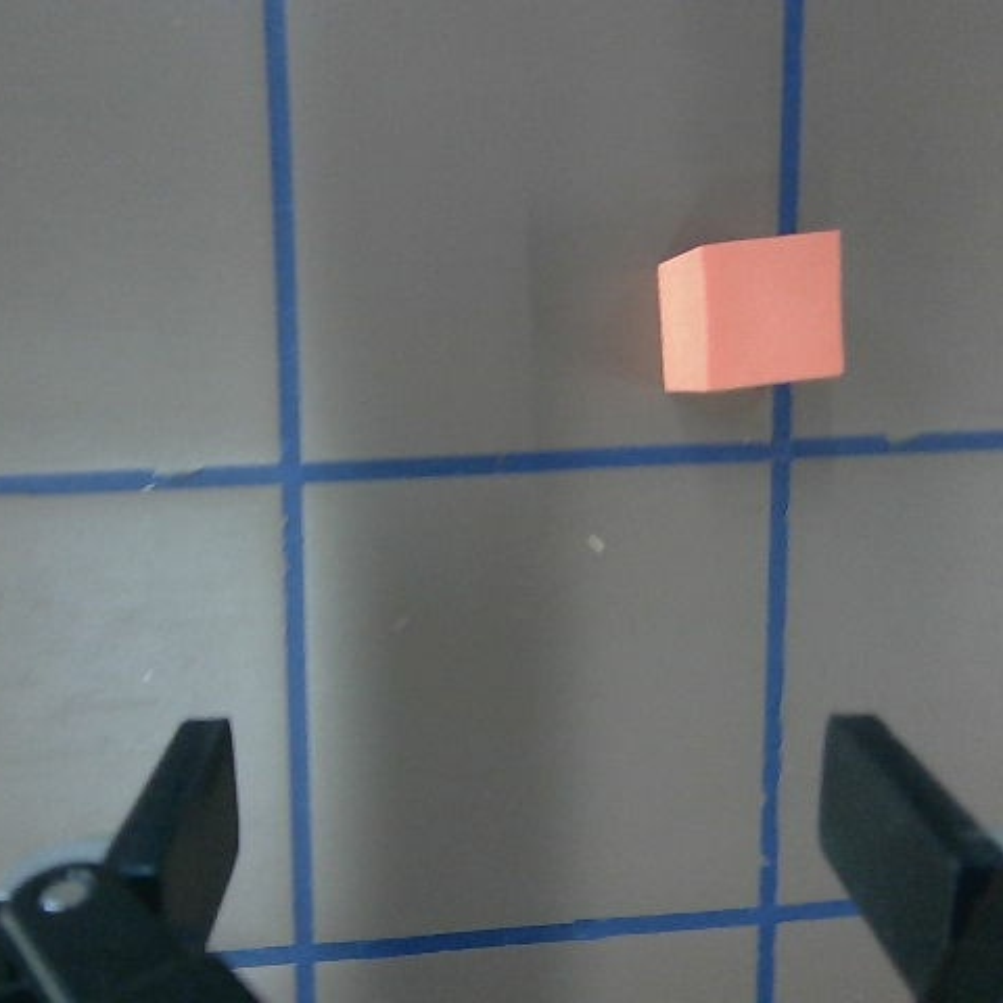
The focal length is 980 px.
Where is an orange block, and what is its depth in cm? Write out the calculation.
Position in the image: (753, 308)
Endpoints: (662, 321), (841, 304)
Size in the image = sqrt((841 - 662)^2 + (321 - 304)^2) = 180 px
Actual size ≈ 7.9 cm
Depth = focal length * actual size / size in the image = 980 * 7.9 / 180 = 43.0 cm
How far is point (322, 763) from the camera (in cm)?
48.3
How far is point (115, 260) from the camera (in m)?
0.449
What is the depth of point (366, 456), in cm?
46.8
